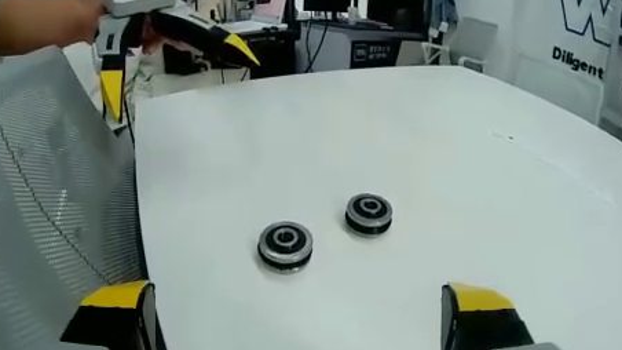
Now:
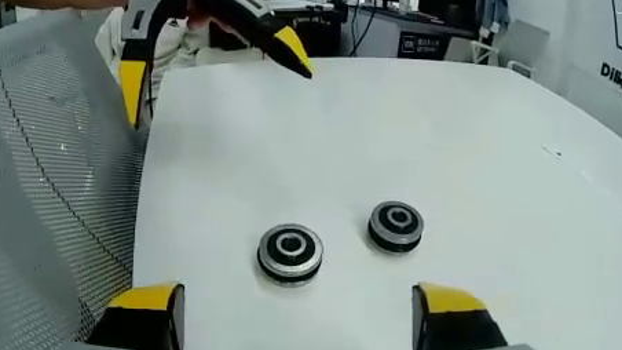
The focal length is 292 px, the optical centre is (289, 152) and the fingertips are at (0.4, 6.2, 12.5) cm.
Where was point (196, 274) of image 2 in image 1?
[205, 272]
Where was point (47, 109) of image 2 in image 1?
[40, 145]
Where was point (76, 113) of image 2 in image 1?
[65, 148]
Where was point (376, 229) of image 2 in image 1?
[352, 217]
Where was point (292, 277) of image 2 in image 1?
[290, 264]
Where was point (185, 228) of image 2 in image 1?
[186, 236]
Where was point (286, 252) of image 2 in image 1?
[283, 244]
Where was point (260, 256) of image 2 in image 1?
[261, 249]
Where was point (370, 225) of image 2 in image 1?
[347, 214]
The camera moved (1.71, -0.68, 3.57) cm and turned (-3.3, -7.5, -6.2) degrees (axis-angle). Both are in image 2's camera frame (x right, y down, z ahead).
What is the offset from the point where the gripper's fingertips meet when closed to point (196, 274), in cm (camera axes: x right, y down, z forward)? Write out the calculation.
In image 1: (205, 272)
Lens distortion: large, but it mostly cancels out here
Without the rotation = (205, 272) rotated by (3.3, 7.5, 6.2) degrees = (235, 242)
Disparity in x = 235 - 196 = 39 px
Pixels from centre = 235 - 289 = -54 px
Depth = (focal length * move right - pixels from centre * move ahead) / disparity = (292 * 1.71 - (-54) * 3.57) / 39 = (499.32 - (-192.78)) / 39 = 692.1 / 39 = 17.7 cm
Right of the camera ≈ -6.3 cm
Down from the camera ≈ 8.2 cm
Offset = (right, down, depth) - fingertips = (-6.3, 8.2, 17.7) - (0.4, 6.2, 12.5) = (-6.7, 2.0, 5.2) cm
Would closing now pinch that exact spot? no
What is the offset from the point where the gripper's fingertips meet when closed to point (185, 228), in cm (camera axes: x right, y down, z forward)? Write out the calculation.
In image 1: (186, 236)
Lens distortion: small
Without the rotation = (186, 236) rotated by (3.3, 7.5, 6.2) degrees = (221, 206)
Disparity in x = 221 - 185 = 36 px
Pixels from centre = 221 - 289 = -68 px
Depth = (focal length * move right - pixels from centre * move ahead) / disparity = (292 * 1.71 - (-68) * 3.57) / 36 = (499.32 - (-242.76)) / 36 = 742.08 / 36 = 20.6 cm
Right of the camera ≈ -7.9 cm
Down from the camera ≈ 5.7 cm
Offset = (right, down, depth) - fingertips = (-7.9, 5.7, 20.6) - (0.4, 6.2, 12.5) = (-8.3, -0.5, 8.1) cm
Would closing now pinch that exact spot? no
